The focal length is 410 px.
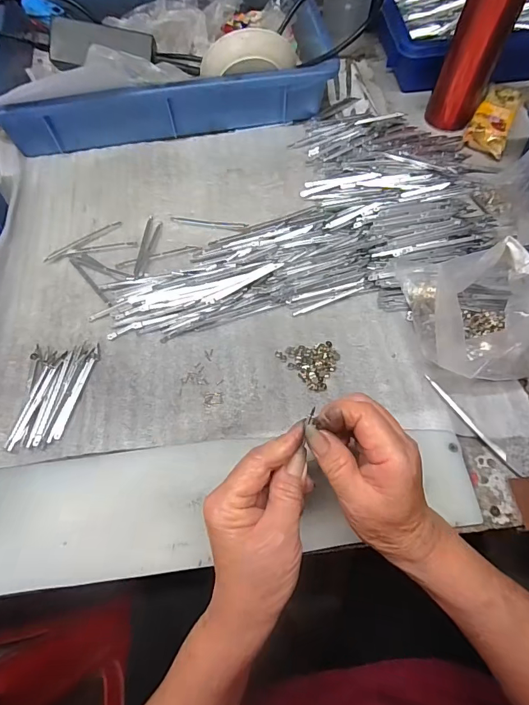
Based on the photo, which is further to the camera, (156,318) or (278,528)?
(156,318)

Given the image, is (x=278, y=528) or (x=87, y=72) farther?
(x=87, y=72)

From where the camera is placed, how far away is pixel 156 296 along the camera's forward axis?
41.3cm

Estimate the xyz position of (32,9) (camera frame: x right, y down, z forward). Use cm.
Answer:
(-30.7, -45.6, 51.4)

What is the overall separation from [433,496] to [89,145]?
55.8 cm

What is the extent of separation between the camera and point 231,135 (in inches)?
20.83

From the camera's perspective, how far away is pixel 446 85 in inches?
19.20

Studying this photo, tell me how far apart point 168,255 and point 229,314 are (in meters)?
0.107

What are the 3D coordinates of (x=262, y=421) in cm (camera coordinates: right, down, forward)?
(-0.2, 6.0, 36.0)

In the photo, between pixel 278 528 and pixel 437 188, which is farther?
pixel 437 188

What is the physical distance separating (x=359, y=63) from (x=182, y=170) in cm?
32.8

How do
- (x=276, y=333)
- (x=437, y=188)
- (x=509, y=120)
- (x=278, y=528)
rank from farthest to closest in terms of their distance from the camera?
(x=509, y=120)
(x=437, y=188)
(x=276, y=333)
(x=278, y=528)

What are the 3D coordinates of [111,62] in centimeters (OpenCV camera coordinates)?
(-17.6, -33.5, 45.0)

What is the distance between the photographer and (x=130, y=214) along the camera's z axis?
473 millimetres

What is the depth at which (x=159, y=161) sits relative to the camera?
51.0cm

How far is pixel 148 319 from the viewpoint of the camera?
407 millimetres

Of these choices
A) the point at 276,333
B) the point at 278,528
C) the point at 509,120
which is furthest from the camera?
the point at 509,120

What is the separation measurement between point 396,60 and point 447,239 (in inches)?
12.82

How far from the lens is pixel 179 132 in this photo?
512 millimetres

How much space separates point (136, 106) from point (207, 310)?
28.7 cm

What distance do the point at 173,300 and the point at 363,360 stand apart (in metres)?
0.196

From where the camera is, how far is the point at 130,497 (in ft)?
1.105

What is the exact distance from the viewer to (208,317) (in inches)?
16.00
